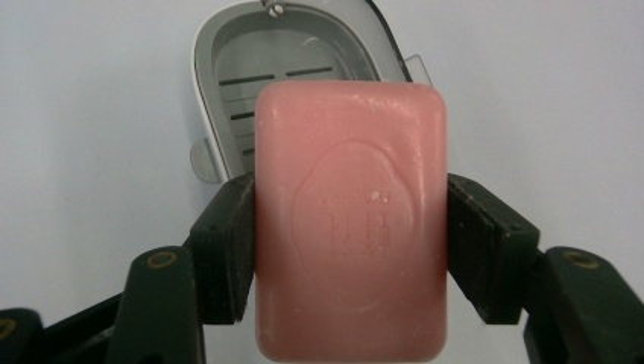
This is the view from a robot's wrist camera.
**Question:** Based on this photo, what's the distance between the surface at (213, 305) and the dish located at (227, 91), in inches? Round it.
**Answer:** about 4in

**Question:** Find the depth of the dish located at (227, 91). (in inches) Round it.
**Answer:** about 6in

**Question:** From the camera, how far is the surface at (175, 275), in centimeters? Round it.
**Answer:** about 6cm

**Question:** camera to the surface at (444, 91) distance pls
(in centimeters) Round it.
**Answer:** about 20cm

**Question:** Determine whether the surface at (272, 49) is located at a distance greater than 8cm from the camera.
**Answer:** yes

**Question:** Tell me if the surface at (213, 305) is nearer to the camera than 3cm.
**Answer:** no

